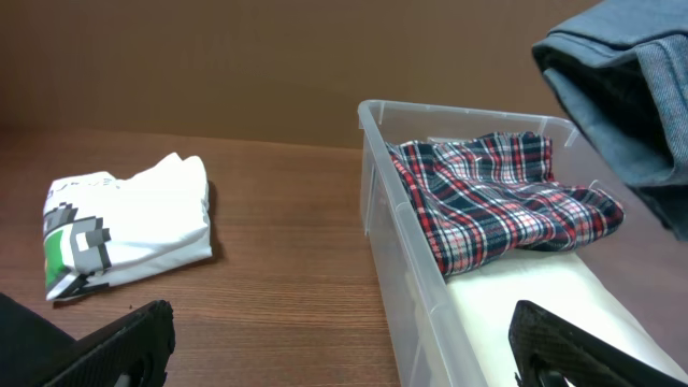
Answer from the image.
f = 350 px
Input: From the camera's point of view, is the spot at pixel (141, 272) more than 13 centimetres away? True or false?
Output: true
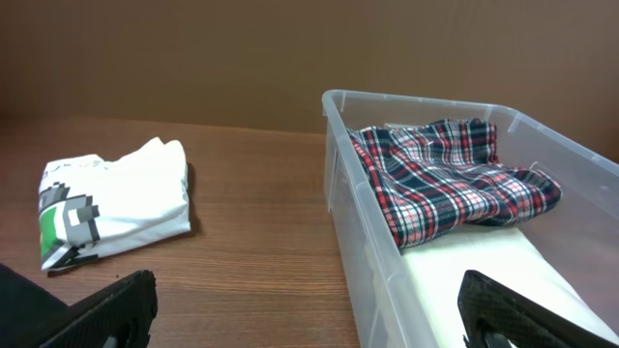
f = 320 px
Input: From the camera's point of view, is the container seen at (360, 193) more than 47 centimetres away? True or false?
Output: false
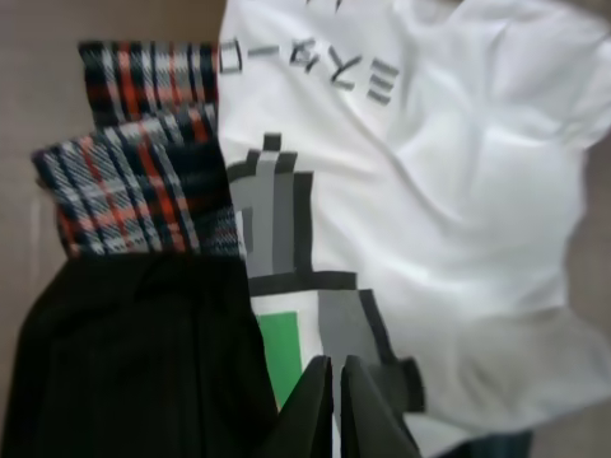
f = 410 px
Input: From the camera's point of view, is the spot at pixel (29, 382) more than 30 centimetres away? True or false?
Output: false
